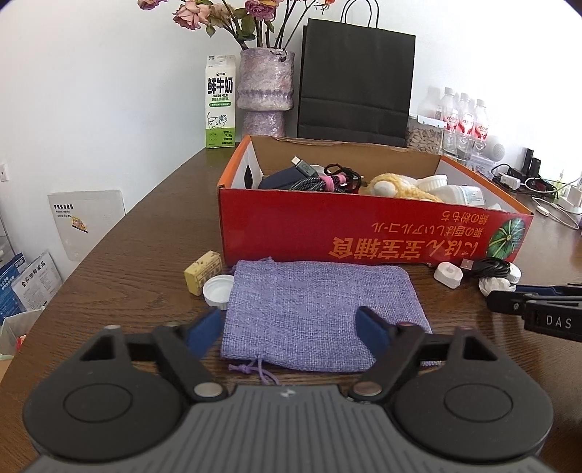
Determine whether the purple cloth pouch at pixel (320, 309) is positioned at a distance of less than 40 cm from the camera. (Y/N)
Y

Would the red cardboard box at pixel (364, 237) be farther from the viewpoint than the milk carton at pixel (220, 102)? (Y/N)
N

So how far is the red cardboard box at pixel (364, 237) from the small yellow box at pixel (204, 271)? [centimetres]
12.6

